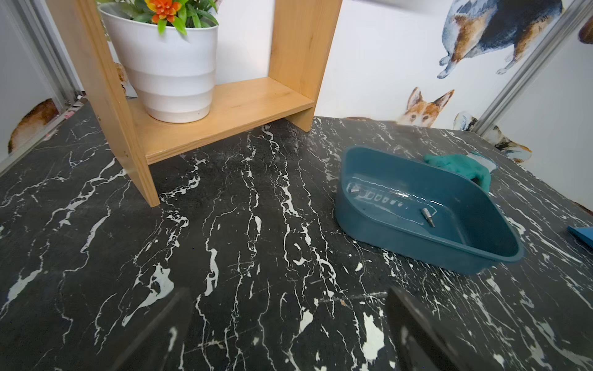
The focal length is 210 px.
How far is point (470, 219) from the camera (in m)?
0.35
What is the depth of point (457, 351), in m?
0.06
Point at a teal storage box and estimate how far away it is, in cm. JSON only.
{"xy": [390, 186], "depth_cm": 39.7}
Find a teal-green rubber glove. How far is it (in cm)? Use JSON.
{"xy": [458, 164], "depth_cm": 48.9}
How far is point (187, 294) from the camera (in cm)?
9.0
